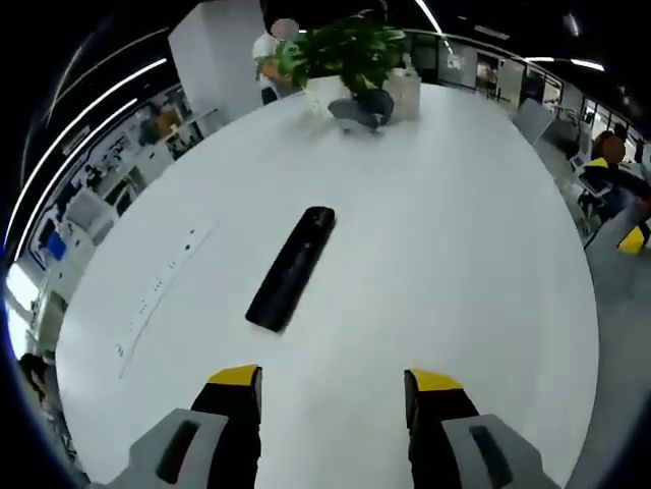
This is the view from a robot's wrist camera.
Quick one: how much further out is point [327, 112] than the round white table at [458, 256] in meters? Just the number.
0.319
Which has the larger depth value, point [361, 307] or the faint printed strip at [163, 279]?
faint printed strip at [163, 279]
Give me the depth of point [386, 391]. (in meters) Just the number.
0.147
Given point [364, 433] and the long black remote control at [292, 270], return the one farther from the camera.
long black remote control at [292, 270]
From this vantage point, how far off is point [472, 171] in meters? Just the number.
0.298
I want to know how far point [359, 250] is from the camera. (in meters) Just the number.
0.232
